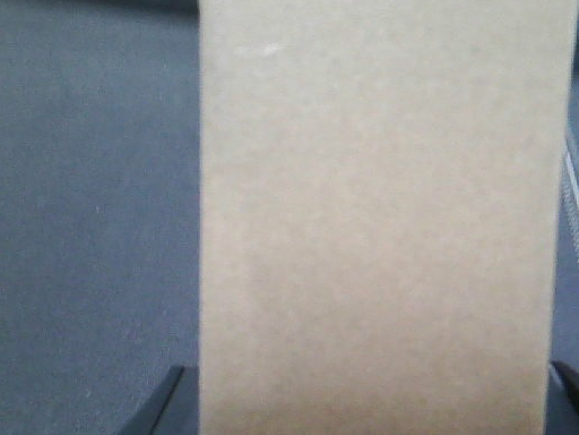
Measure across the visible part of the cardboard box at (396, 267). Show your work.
True size ≈ 4.8 cm
Opposite edges: (201, 267), (554, 267)
Size in pixels = 554 - 201 = 353 px
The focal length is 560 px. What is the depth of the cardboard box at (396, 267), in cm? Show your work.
Distance = focal length * true size / size in pixels = 560 * 4.8 / 353 = 7.6 cm
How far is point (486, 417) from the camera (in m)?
0.075
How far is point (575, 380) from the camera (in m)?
0.093
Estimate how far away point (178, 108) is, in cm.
61.1
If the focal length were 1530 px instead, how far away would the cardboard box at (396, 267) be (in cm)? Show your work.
Distance = focal length * true size / size in pixels = 1530 * 4.8 / 353 = 20.8 cm
